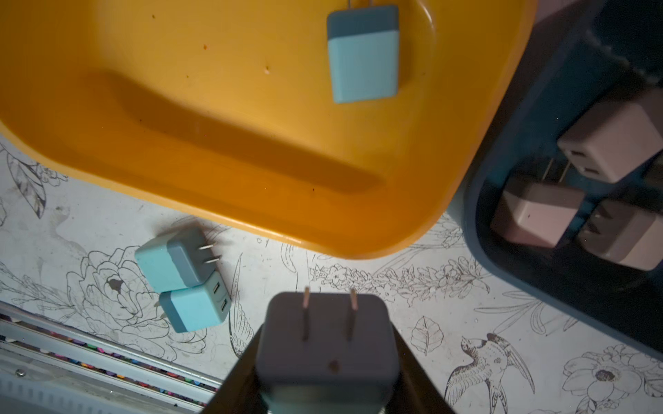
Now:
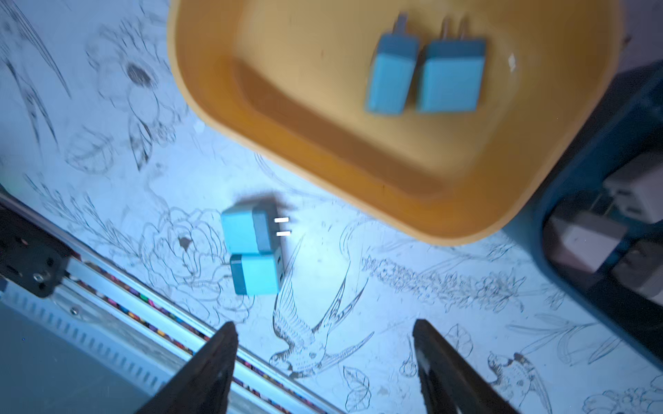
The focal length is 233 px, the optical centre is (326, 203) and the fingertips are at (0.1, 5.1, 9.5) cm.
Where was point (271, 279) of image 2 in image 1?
[209, 310]
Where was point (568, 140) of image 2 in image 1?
[494, 108]
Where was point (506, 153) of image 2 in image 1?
[436, 134]
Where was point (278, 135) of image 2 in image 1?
[175, 155]
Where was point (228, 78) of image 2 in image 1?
[102, 97]
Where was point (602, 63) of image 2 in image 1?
[519, 9]
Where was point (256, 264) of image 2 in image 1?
[188, 299]
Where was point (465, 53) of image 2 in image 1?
[373, 27]
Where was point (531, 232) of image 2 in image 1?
[466, 222]
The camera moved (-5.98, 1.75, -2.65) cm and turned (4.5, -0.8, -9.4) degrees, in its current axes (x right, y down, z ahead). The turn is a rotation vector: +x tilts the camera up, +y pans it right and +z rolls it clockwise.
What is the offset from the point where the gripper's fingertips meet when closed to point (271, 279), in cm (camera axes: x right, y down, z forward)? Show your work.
In image 1: (209, 310)
Lens distortion: small
Without the rotation = (209, 310) rotated by (-4.5, 0.8, 9.4) degrees = (191, 311)
Parallax in x = 191 - 271 = -80 px
Pixels from centre = 191 - 326 = -135 px
Depth = (focal length * move right - pixels from centre * move ahead) / parallax = (233 * (-5.98) - (-135) * (-2.65)) / (-80) = (-1393.34 - 357.75) / (-80) = -1751.09 / (-80) = 21.9 cm
Right of the camera: about -5.2 cm
Down from the camera: about 6.6 cm
Offset = (right, down, depth) - fingertips = (-5.2, 6.6, 21.9) - (0.1, 5.1, 9.5) = (-5.3, 1.5, 12.4) cm
Would the fingertips close on that exact spot? no
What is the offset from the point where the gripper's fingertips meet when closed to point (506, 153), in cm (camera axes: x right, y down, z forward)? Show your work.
In image 1: (436, 134)
Lens distortion: small
Without the rotation = (436, 134) rotated by (-4.5, 0.8, 9.4) degrees = (446, 172)
Parallax in x = 446 - 506 = -60 px
Pixels from centre = 446 - 326 = 120 px
Depth = (focal length * move right - pixels from centre * move ahead) / parallax = (233 * (-5.98) - 120 * (-2.65)) / (-60) = (-1393.34 - (-318)) / (-60) = -1075.34 / (-60) = 17.9 cm
Right of the camera: about 13.9 cm
Down from the camera: about -3.6 cm
Offset = (right, down, depth) - fingertips = (13.9, -3.6, 17.9) - (0.1, 5.1, 9.5) = (13.8, -8.7, 8.4) cm
Would the fingertips close on that exact spot? no
